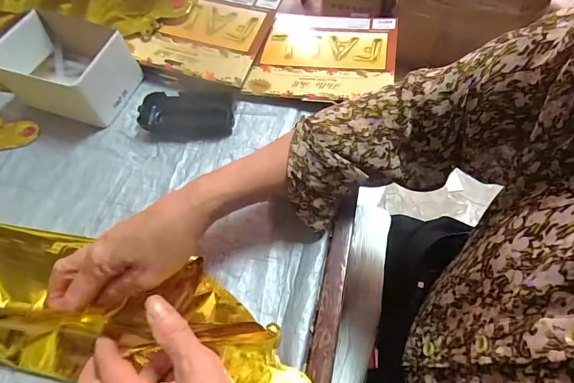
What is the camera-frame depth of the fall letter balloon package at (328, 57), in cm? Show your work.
Edge pixels: (250, 68), (394, 74)
Physical size across the view: about 19.5 cm
Size in the image = sqrt((394 - 250)^2 + (74 - 68)^2) = 144 px
Focal length: about 380 px
Distance = focal length * physical size / size in the image = 380 * 19.5 / 144 = 51.5 cm
